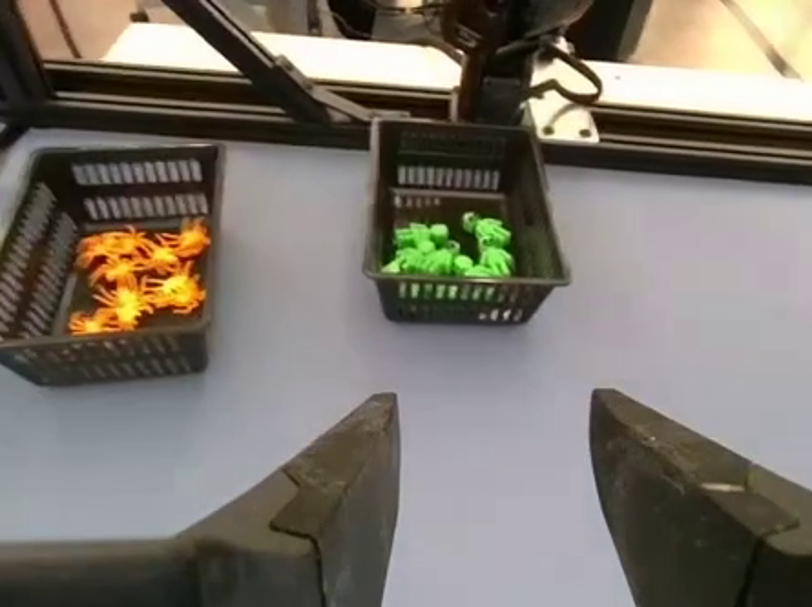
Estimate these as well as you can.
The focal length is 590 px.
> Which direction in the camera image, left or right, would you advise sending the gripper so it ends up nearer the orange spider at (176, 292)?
left
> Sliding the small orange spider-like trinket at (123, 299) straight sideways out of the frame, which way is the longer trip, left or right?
right
